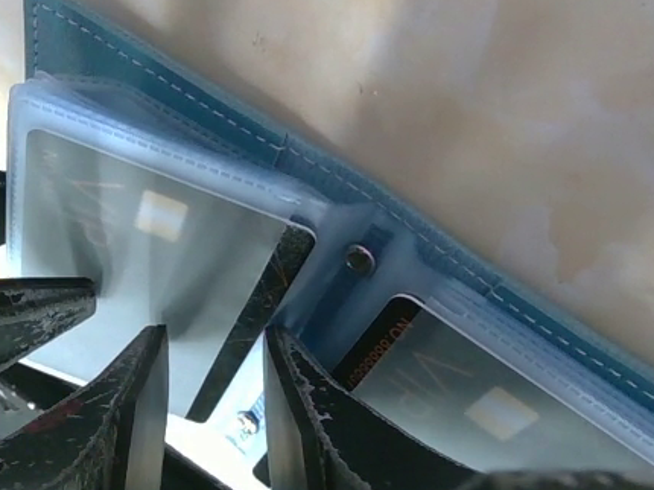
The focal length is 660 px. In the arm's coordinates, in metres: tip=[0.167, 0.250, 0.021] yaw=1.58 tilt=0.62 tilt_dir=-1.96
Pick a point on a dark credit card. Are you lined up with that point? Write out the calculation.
Dark credit card: at (254, 318)
Spot straight below the gripper: (215, 337)
Offset right in the image ≈ 0.010 m
Offset up in the image ≈ 0.012 m
Image right, in the arm's axes = (cos(yaw), sin(yaw)) = (cos(1.58), sin(1.58)) = (-0.009, 1.000)
Image up, in the arm's axes = (-sin(yaw), cos(yaw)) = (-1.000, -0.009)
Move = offset right × image right + offset up × image up = 0.010 × (-0.009, 1.000) + 0.012 × (-1.000, -0.009) = (-0.012, 0.010) m
Target = tip + move = (0.167, 0.250) + (-0.012, 0.010) = (0.155, 0.260) m
Distance to move = √((-0.012)² + 0.010²) = 0.016 m
Lined up (within 0.02 m)? 0.016 < 0.02, so yes
